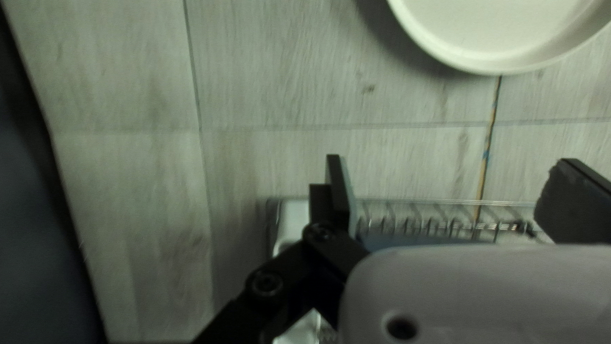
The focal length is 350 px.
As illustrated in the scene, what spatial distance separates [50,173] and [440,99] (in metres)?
0.424

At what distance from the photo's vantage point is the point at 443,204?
40.0 cm

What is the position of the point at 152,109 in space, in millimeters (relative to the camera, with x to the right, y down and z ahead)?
(-154, -63, 349)

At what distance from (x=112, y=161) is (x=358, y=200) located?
0.270 m

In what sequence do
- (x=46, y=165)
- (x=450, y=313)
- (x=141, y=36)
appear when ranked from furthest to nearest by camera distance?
(x=46, y=165) → (x=141, y=36) → (x=450, y=313)

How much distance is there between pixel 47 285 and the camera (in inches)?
16.23

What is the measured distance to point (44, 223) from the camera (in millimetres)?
389

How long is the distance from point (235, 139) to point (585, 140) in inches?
15.08

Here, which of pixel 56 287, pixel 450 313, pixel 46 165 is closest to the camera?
pixel 450 313

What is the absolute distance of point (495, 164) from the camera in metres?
0.389

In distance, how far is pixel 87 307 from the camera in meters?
0.427

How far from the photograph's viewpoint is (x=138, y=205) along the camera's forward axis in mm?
382

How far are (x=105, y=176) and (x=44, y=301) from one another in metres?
0.184

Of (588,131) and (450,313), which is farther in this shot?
(588,131)

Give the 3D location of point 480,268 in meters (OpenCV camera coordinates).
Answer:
(0.038, 0.021, 0.076)

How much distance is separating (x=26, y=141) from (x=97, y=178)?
0.079 meters

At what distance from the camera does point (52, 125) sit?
0.350 m

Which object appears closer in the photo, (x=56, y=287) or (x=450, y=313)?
(x=450, y=313)

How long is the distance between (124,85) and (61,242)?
0.205 meters

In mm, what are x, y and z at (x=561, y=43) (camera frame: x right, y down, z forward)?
(248, -125, 337)

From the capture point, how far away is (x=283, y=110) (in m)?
0.356

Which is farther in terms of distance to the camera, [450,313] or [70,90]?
[70,90]

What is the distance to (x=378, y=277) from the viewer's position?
0.246ft
